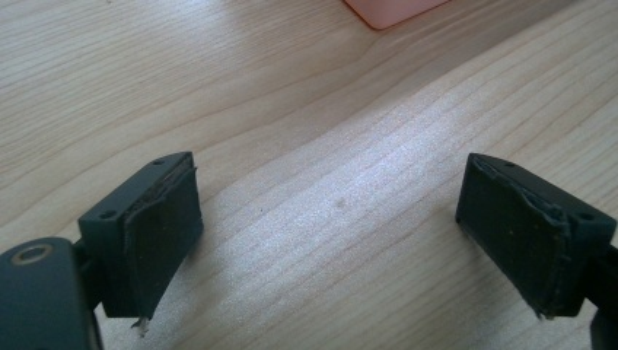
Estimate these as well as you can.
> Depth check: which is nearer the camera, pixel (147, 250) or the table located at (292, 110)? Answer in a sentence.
That would be pixel (147, 250).
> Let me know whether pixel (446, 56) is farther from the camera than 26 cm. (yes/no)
No.
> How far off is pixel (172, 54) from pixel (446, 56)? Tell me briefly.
Around 11.8 cm.
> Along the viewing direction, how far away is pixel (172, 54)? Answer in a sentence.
The depth is 13.3 cm.
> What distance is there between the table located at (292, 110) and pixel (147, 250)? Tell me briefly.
Around 7.5 cm, point to point.
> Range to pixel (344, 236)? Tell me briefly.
Estimated at 10.5 cm.
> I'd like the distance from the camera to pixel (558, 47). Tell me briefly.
About 14.1 cm from the camera.
